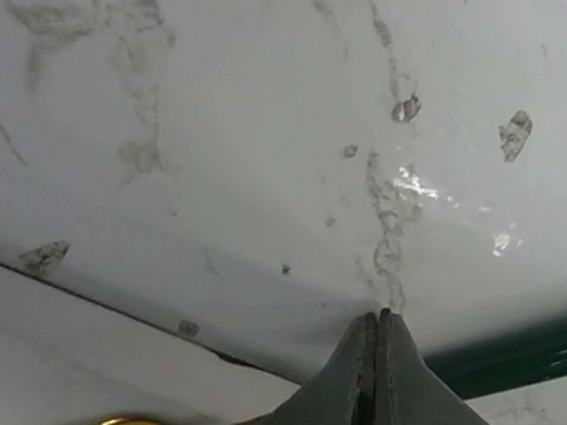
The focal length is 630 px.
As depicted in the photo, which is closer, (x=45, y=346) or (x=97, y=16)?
(x=97, y=16)

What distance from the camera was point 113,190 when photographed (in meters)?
0.138

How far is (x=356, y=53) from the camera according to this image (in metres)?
0.128

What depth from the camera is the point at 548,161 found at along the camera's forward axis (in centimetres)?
13.5

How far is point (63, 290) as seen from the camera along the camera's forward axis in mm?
146

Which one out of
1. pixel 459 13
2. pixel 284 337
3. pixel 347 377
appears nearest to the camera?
pixel 347 377

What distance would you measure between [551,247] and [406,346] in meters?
0.052

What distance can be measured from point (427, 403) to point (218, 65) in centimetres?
7.7

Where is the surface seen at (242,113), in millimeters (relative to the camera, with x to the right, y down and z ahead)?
(-8, -20, 132)

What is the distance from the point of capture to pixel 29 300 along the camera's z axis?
0.481 ft

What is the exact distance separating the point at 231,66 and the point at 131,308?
2.30 inches

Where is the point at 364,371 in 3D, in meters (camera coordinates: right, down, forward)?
(0.014, 0.027, 0.105)

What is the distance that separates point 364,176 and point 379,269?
23 mm

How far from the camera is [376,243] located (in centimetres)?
14.2

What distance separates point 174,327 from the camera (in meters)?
0.149

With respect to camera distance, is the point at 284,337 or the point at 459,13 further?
the point at 284,337

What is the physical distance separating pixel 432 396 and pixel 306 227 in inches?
2.31

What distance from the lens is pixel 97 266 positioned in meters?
0.144

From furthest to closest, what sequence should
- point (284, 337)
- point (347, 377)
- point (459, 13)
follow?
point (284, 337), point (459, 13), point (347, 377)

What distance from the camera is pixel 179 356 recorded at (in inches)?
5.98

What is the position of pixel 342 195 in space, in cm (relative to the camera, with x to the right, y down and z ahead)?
(1.3, -0.4, 13.8)

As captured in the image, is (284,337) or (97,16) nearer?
(97,16)

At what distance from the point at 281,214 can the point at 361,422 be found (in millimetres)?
65
